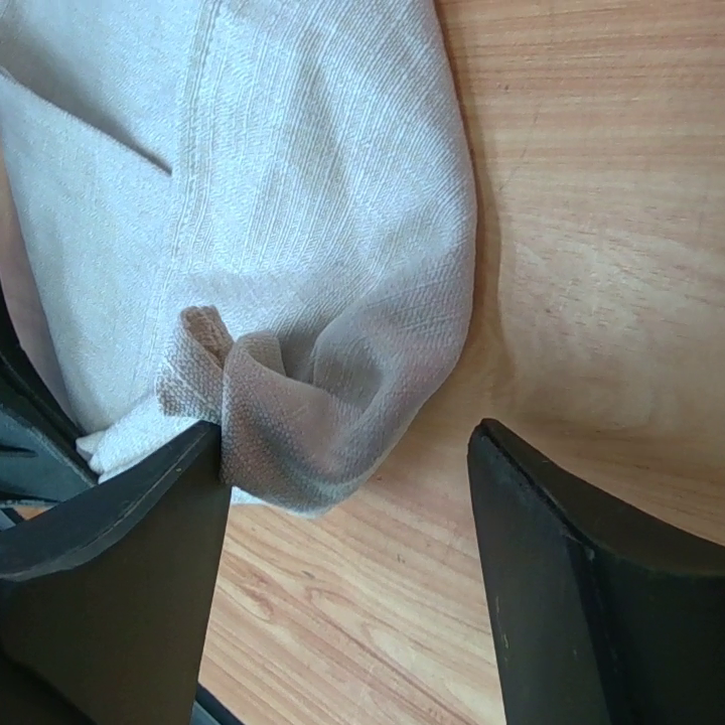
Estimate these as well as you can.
gripper advance to level with the rounded cloth near [319, 196] (inches) = 2.7
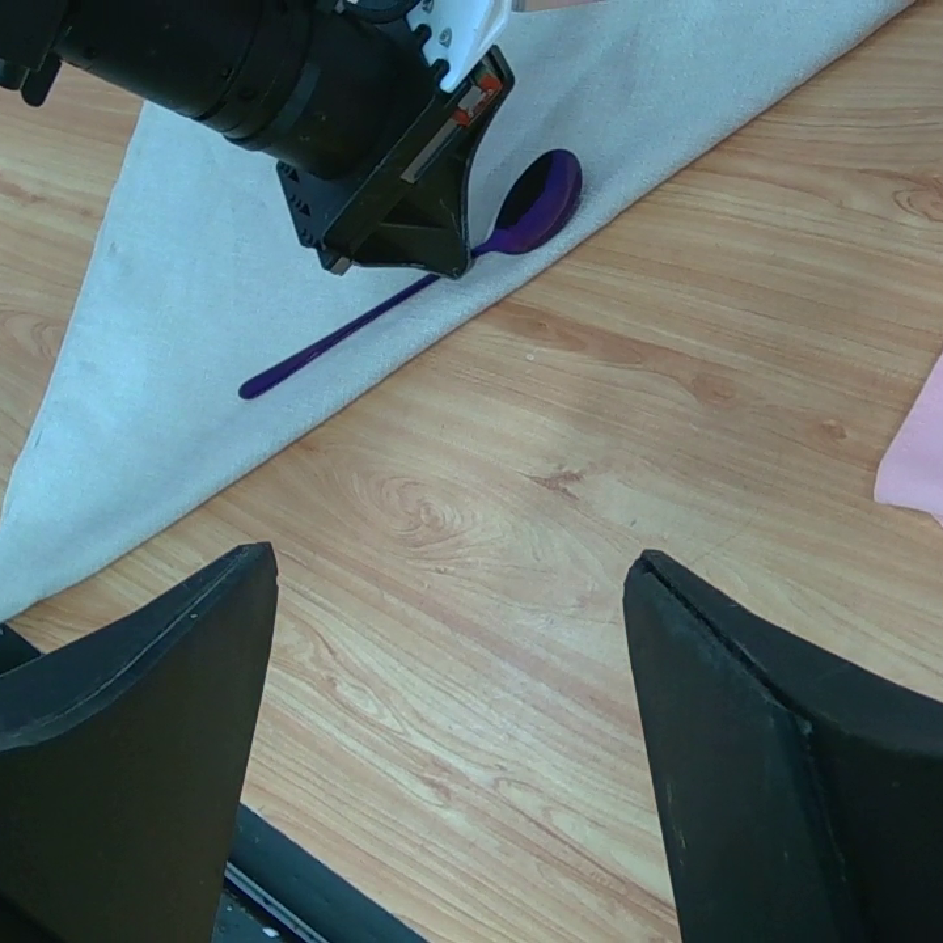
gripper advance to level with the handle near [301, 360] (inches) = 9.5
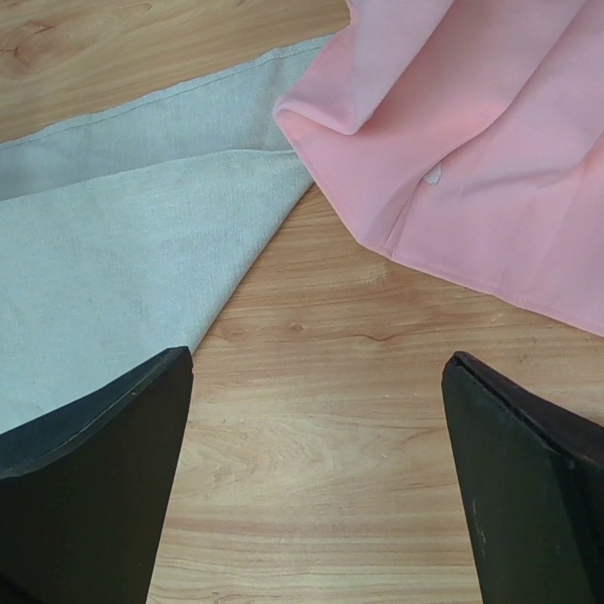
gripper advance to level with the napkin near [64, 264] (inches) = 9.0
